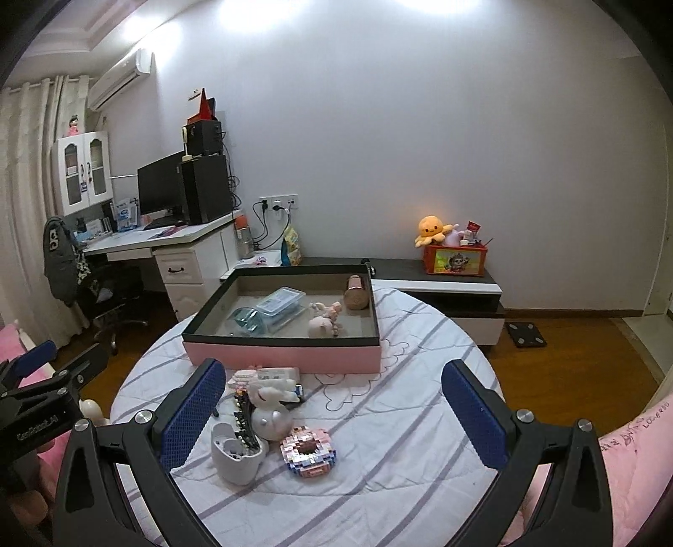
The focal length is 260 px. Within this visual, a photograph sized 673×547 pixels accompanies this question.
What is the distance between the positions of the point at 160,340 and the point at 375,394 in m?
0.388

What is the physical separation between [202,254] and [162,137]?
1136mm

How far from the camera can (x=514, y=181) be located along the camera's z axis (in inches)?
44.94

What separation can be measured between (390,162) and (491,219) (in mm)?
680

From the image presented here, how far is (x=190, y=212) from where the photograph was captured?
1.224 meters

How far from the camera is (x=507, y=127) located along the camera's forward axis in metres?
1.006

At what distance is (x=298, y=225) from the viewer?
1519mm

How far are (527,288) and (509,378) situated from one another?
70.8 centimetres

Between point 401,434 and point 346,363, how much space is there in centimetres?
11.7

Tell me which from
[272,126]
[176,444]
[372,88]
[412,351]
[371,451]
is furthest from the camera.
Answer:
[272,126]

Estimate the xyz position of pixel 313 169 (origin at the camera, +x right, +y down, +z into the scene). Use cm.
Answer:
(-10.4, -66.7, 135.4)

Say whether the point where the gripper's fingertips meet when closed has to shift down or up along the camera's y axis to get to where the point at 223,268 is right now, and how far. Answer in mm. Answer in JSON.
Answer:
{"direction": "up", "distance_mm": 146}

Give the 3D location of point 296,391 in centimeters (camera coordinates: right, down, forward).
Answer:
(-4.1, 12.2, 28.8)

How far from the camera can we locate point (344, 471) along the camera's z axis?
20.6cm

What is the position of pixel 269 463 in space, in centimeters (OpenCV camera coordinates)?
(-6.3, 17.7, 21.5)

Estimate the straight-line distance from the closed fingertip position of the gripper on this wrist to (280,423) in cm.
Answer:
15.2

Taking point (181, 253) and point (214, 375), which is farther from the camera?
point (181, 253)

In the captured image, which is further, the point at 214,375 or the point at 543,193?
the point at 543,193

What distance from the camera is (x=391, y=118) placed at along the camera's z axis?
1.147 meters

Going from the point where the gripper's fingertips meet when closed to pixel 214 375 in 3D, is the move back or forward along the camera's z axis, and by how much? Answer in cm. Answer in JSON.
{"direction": "back", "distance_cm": 3.1}

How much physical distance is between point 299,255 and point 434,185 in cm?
87.3

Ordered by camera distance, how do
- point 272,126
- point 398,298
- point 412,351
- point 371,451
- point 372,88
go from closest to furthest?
1. point 371,451
2. point 412,351
3. point 398,298
4. point 372,88
5. point 272,126

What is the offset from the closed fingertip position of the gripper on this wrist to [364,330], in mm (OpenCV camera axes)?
(51, 31, 281)

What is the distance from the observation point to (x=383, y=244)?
1.478m

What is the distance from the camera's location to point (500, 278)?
141.8cm

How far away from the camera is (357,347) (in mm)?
311

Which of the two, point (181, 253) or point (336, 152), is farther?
point (336, 152)
